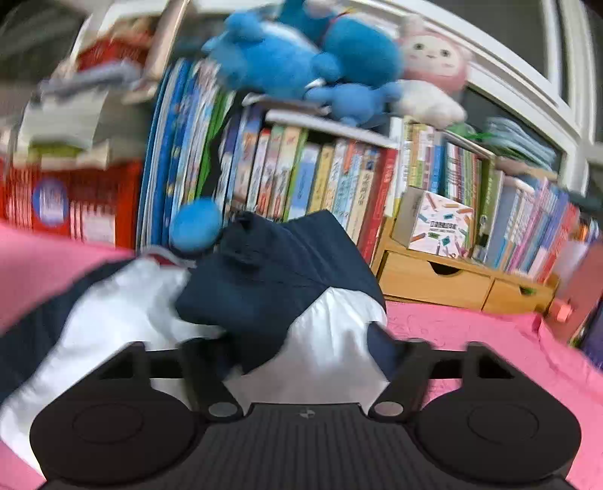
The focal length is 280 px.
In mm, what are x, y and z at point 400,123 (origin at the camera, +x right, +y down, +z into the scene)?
(154, -227, 407)

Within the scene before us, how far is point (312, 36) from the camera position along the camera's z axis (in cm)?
33.4

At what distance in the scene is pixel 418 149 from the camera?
0.42 meters

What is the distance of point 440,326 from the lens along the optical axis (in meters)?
0.37

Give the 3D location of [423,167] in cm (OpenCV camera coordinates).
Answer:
(19.8, -15.9, 43.1)

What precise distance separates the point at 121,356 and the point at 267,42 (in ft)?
1.31

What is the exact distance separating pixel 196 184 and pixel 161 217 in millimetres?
68

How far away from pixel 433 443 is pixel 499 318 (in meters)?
0.53

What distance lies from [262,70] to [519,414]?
0.42 meters

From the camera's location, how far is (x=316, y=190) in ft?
1.36

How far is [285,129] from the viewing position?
36.6cm

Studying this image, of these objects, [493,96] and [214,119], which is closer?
[214,119]

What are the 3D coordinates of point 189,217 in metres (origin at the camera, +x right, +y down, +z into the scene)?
(-0.145, -0.054, 0.324)

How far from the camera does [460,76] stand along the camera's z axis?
38.9 cm

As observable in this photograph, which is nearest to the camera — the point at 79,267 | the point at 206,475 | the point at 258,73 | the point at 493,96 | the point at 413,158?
the point at 206,475

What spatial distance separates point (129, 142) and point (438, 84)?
51.4 centimetres

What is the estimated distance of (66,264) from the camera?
265 millimetres

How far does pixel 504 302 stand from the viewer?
44.4 cm

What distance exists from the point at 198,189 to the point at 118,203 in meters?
0.12

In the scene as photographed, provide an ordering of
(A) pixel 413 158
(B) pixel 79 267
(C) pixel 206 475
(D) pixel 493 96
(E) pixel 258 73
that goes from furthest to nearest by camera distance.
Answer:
(D) pixel 493 96, (A) pixel 413 158, (E) pixel 258 73, (B) pixel 79 267, (C) pixel 206 475

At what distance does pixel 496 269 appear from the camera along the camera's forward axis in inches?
17.82

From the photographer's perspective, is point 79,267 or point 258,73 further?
point 258,73

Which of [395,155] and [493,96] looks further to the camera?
[493,96]
